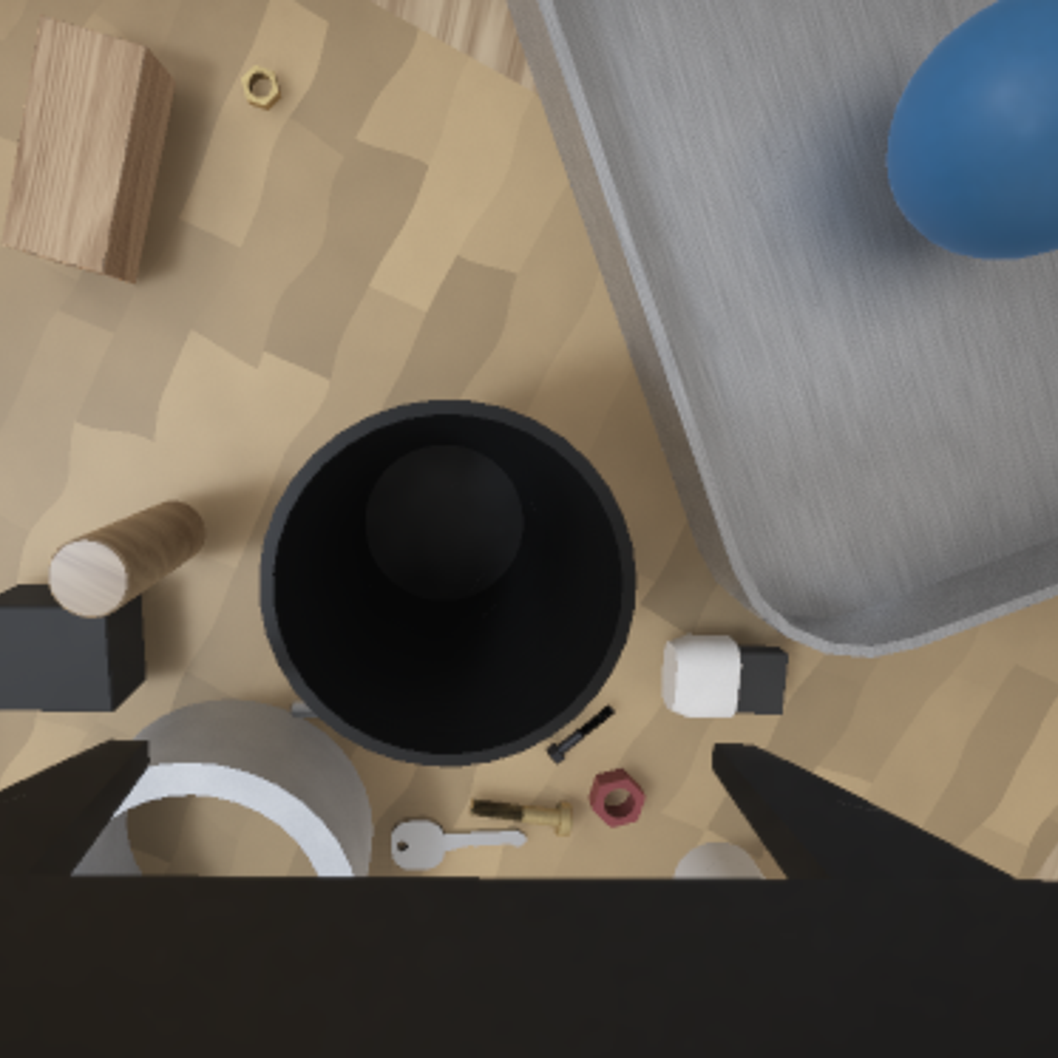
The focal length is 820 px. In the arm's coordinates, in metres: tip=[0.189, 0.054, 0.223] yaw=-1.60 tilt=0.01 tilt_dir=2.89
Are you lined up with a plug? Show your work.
Plug: at (721, 676)
Going straight down, the gripper lands at: (434, 586)
Gap right in the picture ≈ 0.091 m
Gap up in the picture ≈ -0.024 m
Picture right, in the arm's axes = (cos(yaw), sin(yaw)) = (cos(-1.60), sin(-1.60)) = (-0.029, -1.000)
Picture up, in the arm's axes = (-sin(yaw), cos(yaw)) = (1.000, -0.029)
Move = gap right · picture right + gap up · picture up = 0.091 · (-0.029, -1.000) + (-0.024) · (1.000, -0.029) = (-0.027, -0.090) m
Goal = tip + move = (0.189, 0.054) + (-0.027, -0.090) = (0.162, -0.036) m
Length of the move = √((-0.027)² + (-0.090)²) = 0.094 m
Lined up (within 0.02 m)? 0.094 ≥ 0.02, so no
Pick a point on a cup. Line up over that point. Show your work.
Cup: at (446, 582)
Going straight down, the gripper lands at: (434, 586)
Gap right in the picture ≈ 0.004 m
Gap up in the picture ≈ 0.001 m
Picture right, in the arm's axes = (cos(yaw), sin(yaw)) = (cos(-1.60), sin(-1.60)) = (-0.029, -1.000)
Picture up, in the arm's axes = (-sin(yaw), cos(yaw)) = (1.000, -0.029)
Move = gap right · picture right + gap up · picture up = 0.004 · (-0.029, -1.000) + 0.001 · (1.000, -0.029) = (0.001, -0.004) m
Goal = tip + move = (0.189, 0.054) + (0.001, -0.004) = (0.190, 0.050) m
Length of the move = √(0.001² + (-0.004)²) = 0.004 m
Lined up already (within 0.02 m)? 0.004 < 0.02, so yes
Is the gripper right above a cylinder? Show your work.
Cylinder: at (123, 557)
Going straight down, the gripper lands at: (434, 586)
Gap right in the picture ≈ -0.076 m
Gap up in the picture ≈ 0.022 m
Picture right, in the arm's axes = (cos(yaw), sin(yaw)) = (cos(-1.60), sin(-1.60)) = (-0.029, -1.000)
Picture up, in the arm's axes = (-sin(yaw), cos(yaw)) = (1.000, -0.029)
Move = gap right · picture right + gap up · picture up = -0.076 · (-0.029, -1.000) + 0.022 · (1.000, -0.029) = (0.024, 0.075) m
Goal = tip + move = (0.189, 0.054) + (0.024, 0.075) = (0.213, 0.129) m
Length of the move = √(0.024² + 0.075²) = 0.079 m
Lined up (within 0.02 m)? 0.079 ≥ 0.02, so no
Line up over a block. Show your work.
Block: at (55, 653)
Going straight down, the gripper lands at: (434, 586)
Gap right in the picture ≈ -0.112 m
Gap up in the picture ≈ -0.016 m
Picture right, in the arm's axes = (cos(yaw), sin(yaw)) = (cos(-1.60), sin(-1.60)) = (-0.029, -1.000)
Picture up, in the arm's axes = (-sin(yaw), cos(yaw)) = (1.000, -0.029)
Move = gap right · picture right + gap up · picture up = -0.112 · (-0.029, -1.000) + (-0.016) · (1.000, -0.029) = (-0.013, 0.112) m
Goal = tip + move = (0.189, 0.054) + (-0.013, 0.112) = (0.176, 0.166) m
Length of the move = √((-0.013)² + 0.112²) = 0.113 m
Lined up already (within 0.02 m)? 0.113 ≥ 0.02, so no
